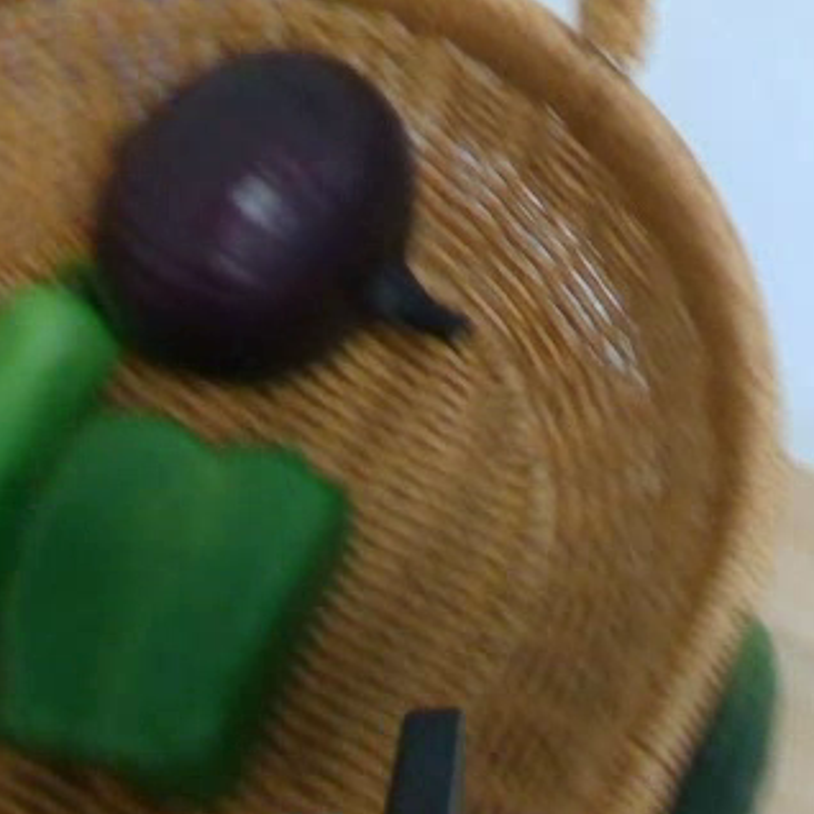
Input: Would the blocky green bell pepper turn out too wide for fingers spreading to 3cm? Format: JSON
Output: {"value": true}
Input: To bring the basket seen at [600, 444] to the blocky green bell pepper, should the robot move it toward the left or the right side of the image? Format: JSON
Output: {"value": "left"}
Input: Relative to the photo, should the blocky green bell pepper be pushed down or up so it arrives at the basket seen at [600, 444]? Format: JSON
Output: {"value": "up"}
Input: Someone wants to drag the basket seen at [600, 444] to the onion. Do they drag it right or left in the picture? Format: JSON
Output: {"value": "left"}
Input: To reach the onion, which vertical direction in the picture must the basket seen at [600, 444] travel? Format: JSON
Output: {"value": "up"}
